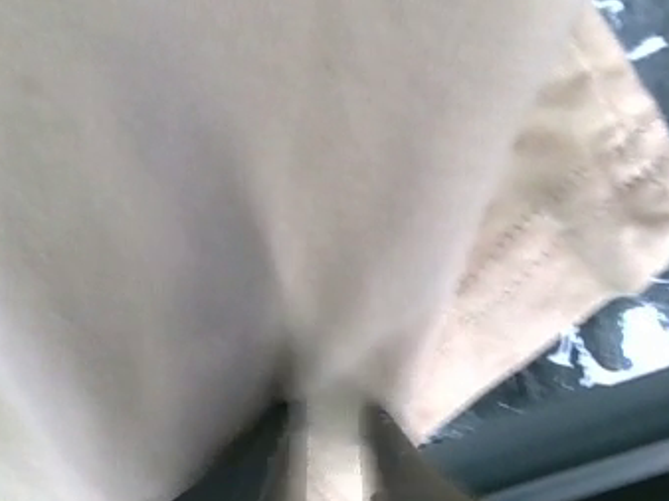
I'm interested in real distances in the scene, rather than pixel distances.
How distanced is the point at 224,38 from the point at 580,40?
55 millimetres

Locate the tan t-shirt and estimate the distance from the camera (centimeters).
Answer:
(99, 149), 11.4 centimeters

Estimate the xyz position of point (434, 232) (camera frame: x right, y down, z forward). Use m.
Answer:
(0.017, -0.003, 0.131)

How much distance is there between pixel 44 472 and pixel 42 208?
0.050 m

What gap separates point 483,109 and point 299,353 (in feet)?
0.168

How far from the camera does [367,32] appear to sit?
112mm

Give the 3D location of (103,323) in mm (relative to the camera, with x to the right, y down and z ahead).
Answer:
(-37, 12, 124)

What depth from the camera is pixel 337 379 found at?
139 mm

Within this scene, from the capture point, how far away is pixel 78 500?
138 millimetres

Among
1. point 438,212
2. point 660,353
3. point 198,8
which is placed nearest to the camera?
point 198,8

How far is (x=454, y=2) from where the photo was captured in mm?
110

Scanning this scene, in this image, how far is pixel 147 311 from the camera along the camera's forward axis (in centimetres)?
12.6

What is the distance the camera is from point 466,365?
15.2 centimetres

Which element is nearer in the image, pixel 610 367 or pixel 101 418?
pixel 101 418

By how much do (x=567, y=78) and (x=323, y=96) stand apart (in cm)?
4.0

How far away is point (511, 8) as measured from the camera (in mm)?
110

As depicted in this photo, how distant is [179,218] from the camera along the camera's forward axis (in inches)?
4.76

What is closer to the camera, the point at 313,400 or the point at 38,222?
the point at 38,222
